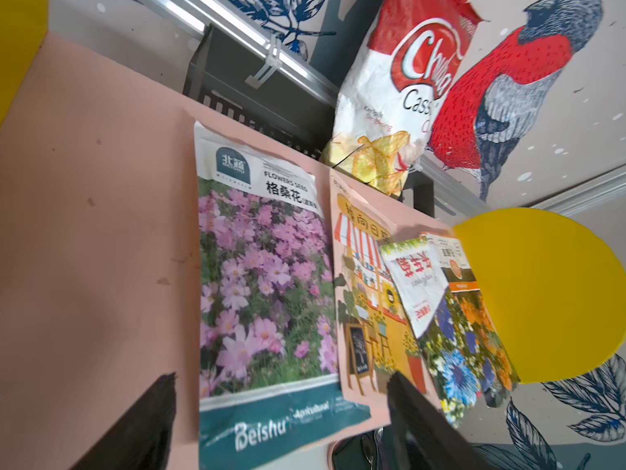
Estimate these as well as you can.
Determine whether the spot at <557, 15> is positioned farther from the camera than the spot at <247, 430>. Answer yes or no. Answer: yes
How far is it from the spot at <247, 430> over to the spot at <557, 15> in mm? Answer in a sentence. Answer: The distance separating the spot at <247, 430> and the spot at <557, 15> is roughly 515 millimetres.
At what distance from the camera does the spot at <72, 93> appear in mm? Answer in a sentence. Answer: The picture puts the spot at <72, 93> at a depth of 127 millimetres.
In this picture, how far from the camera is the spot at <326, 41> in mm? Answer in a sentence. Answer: As far as I can tell, the spot at <326, 41> is 334 millimetres from the camera.
